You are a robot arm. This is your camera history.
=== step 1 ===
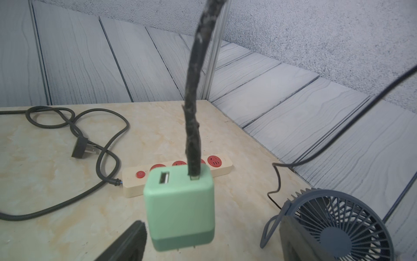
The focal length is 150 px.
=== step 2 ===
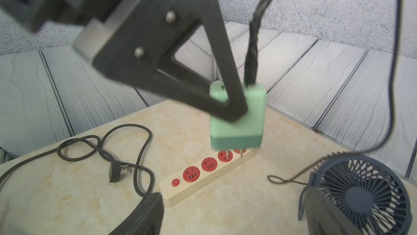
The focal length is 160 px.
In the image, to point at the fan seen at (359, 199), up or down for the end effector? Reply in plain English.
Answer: Down, in its own frame.
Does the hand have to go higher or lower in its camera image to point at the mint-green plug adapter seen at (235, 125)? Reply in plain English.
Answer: It has to go up to point at the mint-green plug adapter seen at (235, 125).
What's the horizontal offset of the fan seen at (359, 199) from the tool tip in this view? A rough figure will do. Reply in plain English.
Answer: That's 21 cm to the right.
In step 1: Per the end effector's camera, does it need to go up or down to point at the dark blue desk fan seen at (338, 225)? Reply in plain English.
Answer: Move down in the image.
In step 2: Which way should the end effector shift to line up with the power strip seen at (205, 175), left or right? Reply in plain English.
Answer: Left, that's it.
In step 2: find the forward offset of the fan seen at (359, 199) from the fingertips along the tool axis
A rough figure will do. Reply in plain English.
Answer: 10 cm in the pointing direction.
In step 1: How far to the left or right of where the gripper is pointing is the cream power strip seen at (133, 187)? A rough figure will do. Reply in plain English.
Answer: 13 cm to the left to line up with the cream power strip seen at (133, 187).
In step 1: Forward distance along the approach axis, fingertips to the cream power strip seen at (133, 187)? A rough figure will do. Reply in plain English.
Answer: Around 13 cm forward.
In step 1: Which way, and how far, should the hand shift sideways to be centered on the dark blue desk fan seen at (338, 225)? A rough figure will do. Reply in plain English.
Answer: 18 cm to the right, approximately.
